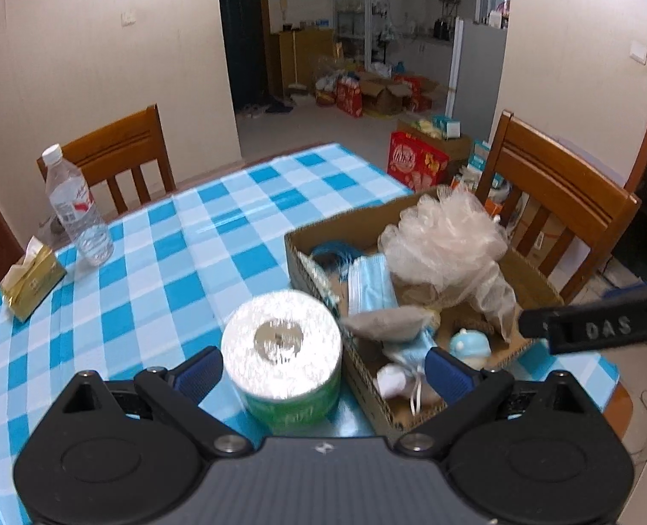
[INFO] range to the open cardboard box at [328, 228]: 38.9 cm
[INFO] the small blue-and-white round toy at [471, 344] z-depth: 28.2 cm
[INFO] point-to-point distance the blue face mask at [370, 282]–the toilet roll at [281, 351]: 15.1 cm
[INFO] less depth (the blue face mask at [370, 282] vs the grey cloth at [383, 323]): the grey cloth
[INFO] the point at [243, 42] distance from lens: 302.5 cm
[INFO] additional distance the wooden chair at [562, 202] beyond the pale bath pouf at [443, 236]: 23.5 cm
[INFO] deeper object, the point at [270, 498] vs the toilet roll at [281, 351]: the toilet roll at [281, 351]
